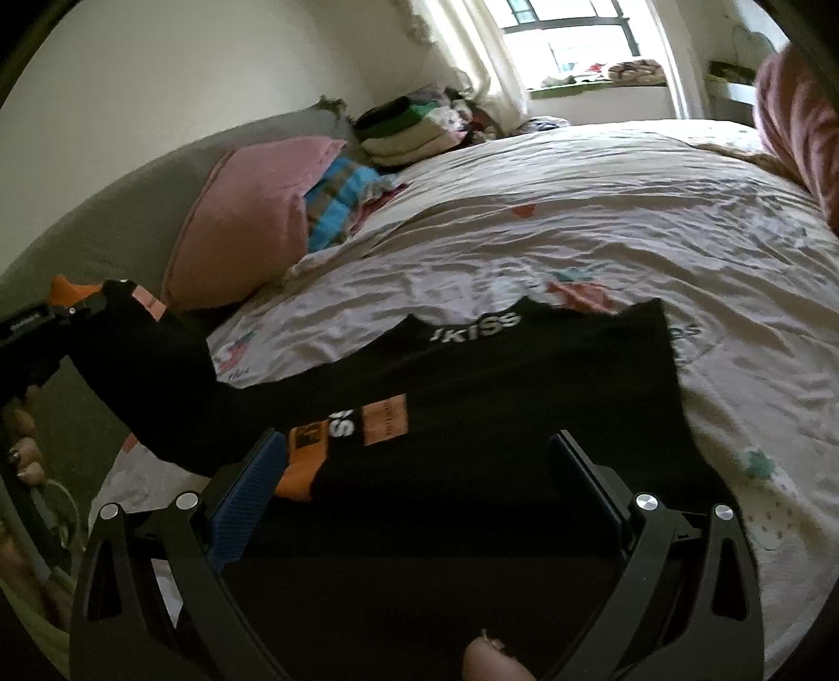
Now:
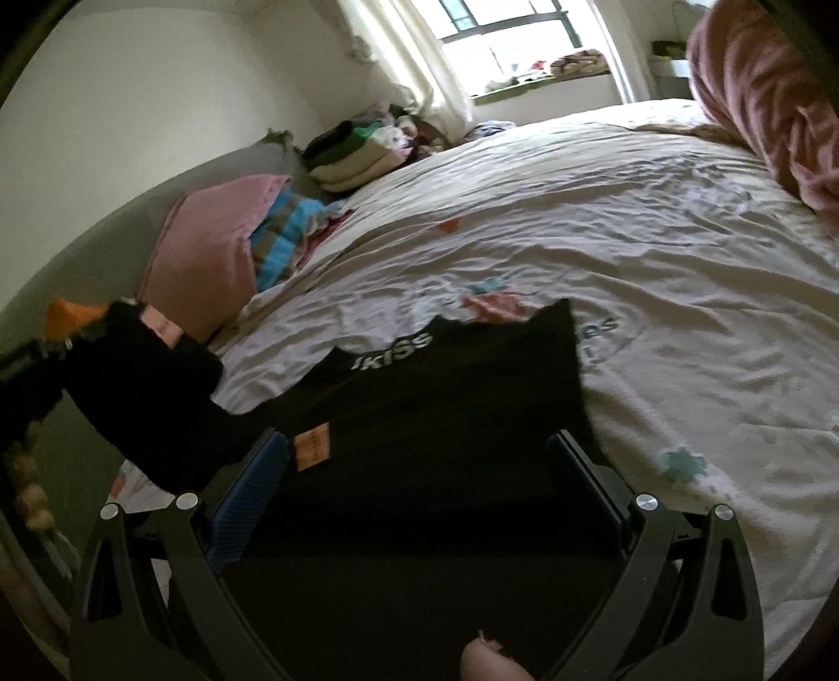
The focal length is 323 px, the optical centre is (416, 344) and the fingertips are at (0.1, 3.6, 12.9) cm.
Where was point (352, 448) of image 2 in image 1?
[430, 424]
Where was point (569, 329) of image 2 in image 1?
[664, 329]
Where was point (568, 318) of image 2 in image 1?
[662, 317]
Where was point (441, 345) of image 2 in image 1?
[529, 327]
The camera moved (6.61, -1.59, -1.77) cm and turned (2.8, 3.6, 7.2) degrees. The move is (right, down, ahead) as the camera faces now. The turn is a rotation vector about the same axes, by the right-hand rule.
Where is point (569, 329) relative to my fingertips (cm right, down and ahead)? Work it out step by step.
In image 1: (664, 329)
Lens distortion: too large to triangulate
Depth by eye ≈ 23.7 cm
Right of the camera ≈ 12.2 cm
Down from the camera ≈ -1.2 cm
Offset = (right, down, depth) - fingertips = (12.2, -1.2, 23.7) - (0.1, 3.6, 12.9) = (12.1, -4.8, 10.8) cm
Between the fingers? no
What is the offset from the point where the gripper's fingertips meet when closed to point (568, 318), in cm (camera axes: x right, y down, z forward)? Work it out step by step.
In image 1: (662, 317)
Lens distortion: too large to triangulate
Depth by eye ≈ 24.4 cm
Right of the camera ≈ 12.5 cm
Down from the camera ≈ -2.2 cm
Offset = (right, down, depth) - fingertips = (12.5, -2.2, 24.4) - (0.1, 3.6, 12.9) = (12.4, -5.8, 11.5) cm
Between the fingers? no
